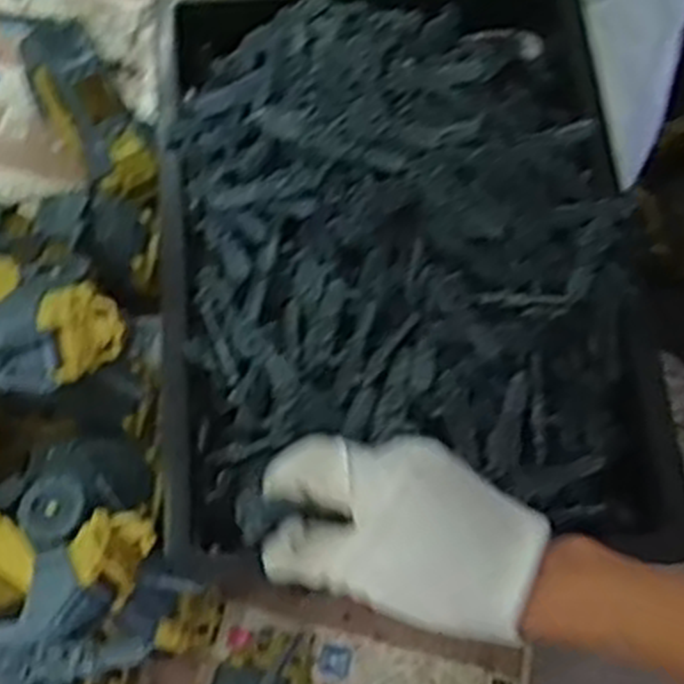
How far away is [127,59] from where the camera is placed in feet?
2.722

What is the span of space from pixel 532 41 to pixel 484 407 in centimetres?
31.7

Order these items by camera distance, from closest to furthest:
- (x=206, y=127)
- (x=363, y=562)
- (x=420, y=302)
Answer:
(x=363, y=562), (x=420, y=302), (x=206, y=127)

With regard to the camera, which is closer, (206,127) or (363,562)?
(363,562)

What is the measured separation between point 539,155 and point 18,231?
1.165ft

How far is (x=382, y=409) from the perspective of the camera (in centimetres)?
62.0

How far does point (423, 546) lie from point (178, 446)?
21.4 cm

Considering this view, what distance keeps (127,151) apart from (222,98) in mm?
81

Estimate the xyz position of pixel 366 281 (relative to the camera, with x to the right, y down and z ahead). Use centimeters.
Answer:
(1.4, -3.6, 65.8)

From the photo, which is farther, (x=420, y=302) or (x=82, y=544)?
(x=420, y=302)

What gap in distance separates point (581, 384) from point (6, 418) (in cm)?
37.1

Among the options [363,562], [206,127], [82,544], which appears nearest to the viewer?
[363,562]

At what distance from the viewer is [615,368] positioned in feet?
2.169

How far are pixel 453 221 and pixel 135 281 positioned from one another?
0.220 m

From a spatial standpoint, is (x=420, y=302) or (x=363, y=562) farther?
(x=420, y=302)

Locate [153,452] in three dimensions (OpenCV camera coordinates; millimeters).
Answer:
(-120, 70, 633)

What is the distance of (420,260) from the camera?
0.646 m

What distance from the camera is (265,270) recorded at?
0.649 metres

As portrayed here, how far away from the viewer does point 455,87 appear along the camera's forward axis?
2.158 ft

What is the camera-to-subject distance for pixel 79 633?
0.506 metres

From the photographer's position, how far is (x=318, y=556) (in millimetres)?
450

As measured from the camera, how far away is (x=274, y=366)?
62.1cm

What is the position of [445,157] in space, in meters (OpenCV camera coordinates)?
(0.061, -0.111, 0.655)
